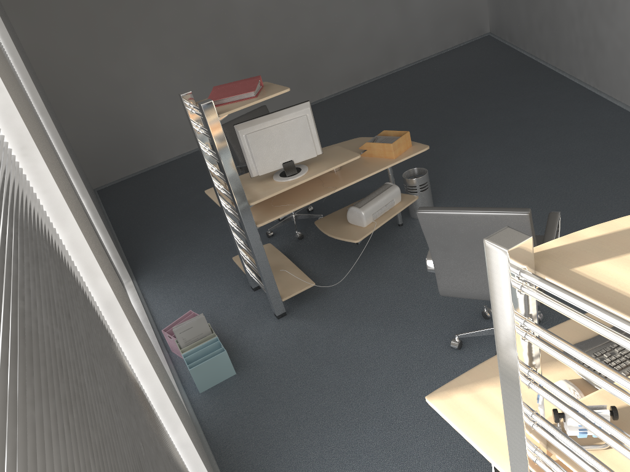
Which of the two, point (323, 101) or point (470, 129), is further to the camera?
point (323, 101)

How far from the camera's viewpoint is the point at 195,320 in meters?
3.49

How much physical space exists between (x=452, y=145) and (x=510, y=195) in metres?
1.36

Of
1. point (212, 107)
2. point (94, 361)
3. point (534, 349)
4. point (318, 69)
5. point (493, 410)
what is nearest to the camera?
point (94, 361)

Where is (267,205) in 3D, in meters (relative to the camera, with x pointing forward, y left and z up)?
(3.71, 0.32, 0.21)

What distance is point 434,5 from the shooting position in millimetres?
8773

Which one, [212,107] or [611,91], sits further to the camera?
[611,91]

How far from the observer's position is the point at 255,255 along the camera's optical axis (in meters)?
3.55

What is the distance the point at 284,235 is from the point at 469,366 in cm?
231

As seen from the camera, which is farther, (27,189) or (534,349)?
(27,189)

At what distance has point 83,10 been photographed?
6611mm

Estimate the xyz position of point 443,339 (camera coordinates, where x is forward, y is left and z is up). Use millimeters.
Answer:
(3227, -759, -613)

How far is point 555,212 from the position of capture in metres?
2.64

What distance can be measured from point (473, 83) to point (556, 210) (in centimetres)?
367

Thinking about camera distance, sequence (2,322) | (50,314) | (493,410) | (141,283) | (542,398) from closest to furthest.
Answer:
1. (2,322)
2. (50,314)
3. (542,398)
4. (493,410)
5. (141,283)

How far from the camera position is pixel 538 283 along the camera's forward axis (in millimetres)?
1139

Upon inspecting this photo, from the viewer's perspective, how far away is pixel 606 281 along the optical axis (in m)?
1.11

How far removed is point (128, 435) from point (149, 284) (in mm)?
3690

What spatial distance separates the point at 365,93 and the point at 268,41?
160 cm

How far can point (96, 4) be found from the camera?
6652 millimetres

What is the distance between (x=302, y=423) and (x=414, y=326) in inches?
36.9

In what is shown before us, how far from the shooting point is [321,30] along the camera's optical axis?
26.4ft

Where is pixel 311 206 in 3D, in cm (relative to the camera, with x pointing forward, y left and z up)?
(513, 3, 27)
